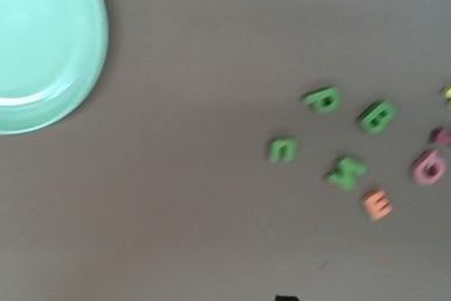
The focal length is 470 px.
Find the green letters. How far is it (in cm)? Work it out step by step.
Pixel: (346, 172)
Edges: (336, 185), (355, 160)
Span in pixels = √((355 − 336)² + (185 − 160)²) = 31 px
Real span ≈ 3.4 cm
Distance = focal length × real span ÷ span in pixels = 470 × 3.4 ÷ 31 = 51.5 cm
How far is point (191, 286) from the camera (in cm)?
56.2
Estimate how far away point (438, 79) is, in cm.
48.6
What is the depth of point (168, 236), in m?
0.536
